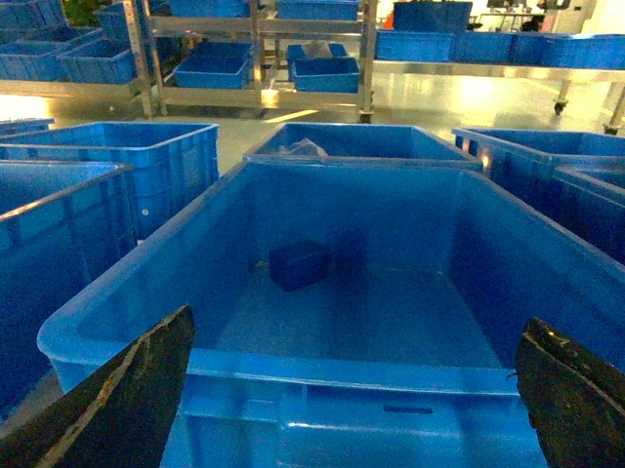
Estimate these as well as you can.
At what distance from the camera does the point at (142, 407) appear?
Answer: 7.9 cm.
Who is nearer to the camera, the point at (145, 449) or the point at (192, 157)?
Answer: The point at (145, 449).
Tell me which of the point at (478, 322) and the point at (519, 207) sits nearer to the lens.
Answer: The point at (519, 207).
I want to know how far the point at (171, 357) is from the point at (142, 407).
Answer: 1.4 cm.
